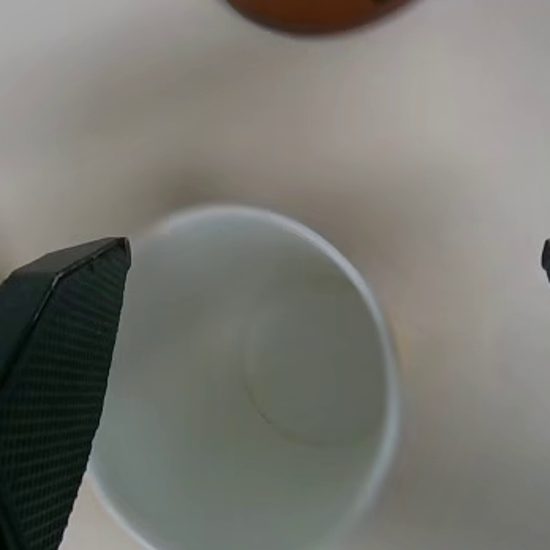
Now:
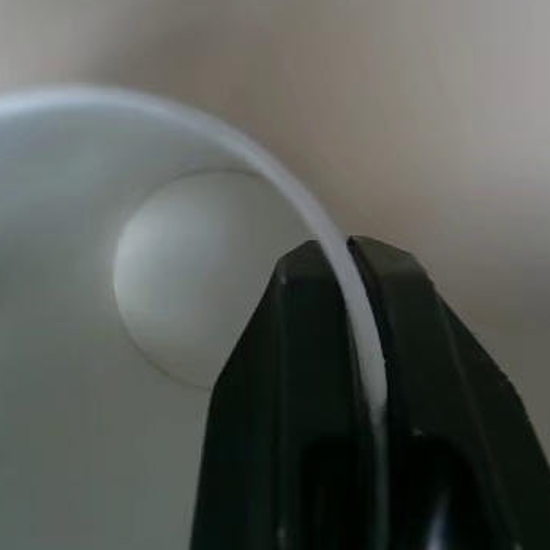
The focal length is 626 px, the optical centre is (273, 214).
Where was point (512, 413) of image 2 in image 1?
on the gripper
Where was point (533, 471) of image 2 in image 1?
on the gripper
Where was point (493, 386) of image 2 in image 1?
on the gripper
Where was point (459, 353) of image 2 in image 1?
on the gripper
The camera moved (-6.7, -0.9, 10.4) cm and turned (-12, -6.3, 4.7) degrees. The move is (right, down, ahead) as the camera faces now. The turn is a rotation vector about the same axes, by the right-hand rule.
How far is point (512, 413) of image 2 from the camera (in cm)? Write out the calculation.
Match in image 1: it moves with the camera, so can't triangulate
Depth by eye ≈ 6.1 cm
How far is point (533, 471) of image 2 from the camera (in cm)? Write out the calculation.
Match in image 1: it moves with the camera, so can't triangulate
Depth by eye ≈ 5.8 cm
